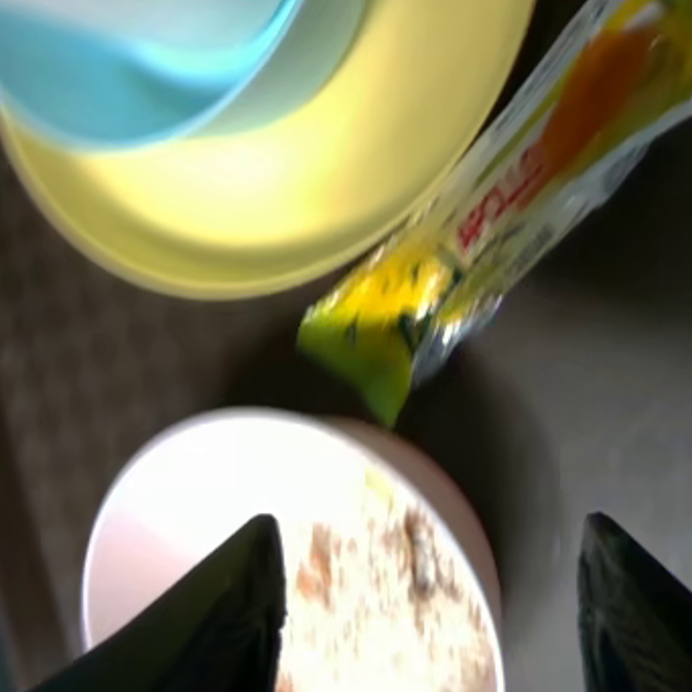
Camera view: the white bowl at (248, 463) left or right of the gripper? left
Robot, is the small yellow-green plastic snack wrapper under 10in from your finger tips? yes
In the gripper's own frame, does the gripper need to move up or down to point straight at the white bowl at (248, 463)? down
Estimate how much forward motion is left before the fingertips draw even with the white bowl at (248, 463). 3.2in
